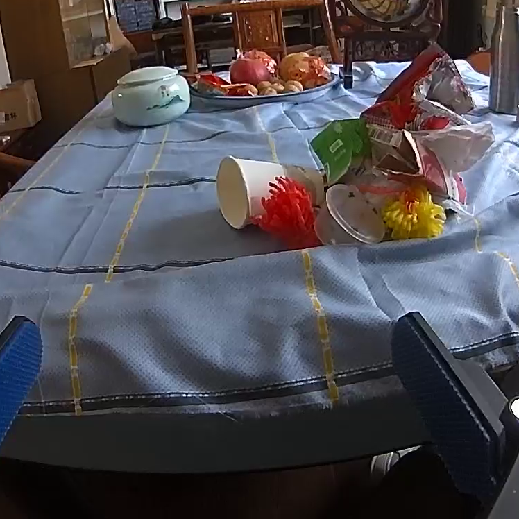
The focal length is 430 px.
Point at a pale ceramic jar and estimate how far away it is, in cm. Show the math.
Location: (150, 94)
Edge pixels: (111, 102), (189, 90)
Apparent size = √((189 - 111)² + (102 - 90)²) = 79 px
Actual size ≈ 13.8 cm
Depth = focal length · actual size / apparent size = 430 · 13.8 / 79 = 75.1 cm
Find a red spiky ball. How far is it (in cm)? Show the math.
Location: (289, 209)
Edge pixels: (258, 218), (314, 208)
Apparent size = √((314 - 258)² + (218 - 208)²) = 57 px
Actual size ≈ 4.6 cm
Depth = focal length · actual size / apparent size = 430 · 4.6 / 57 = 34.7 cm
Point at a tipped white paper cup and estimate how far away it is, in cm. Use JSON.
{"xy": [251, 190], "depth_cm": 35.3}
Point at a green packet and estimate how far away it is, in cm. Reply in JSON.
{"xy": [338, 146], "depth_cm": 41.5}
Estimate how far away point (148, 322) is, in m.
0.26
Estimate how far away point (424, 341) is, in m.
0.09
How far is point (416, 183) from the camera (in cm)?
32.7
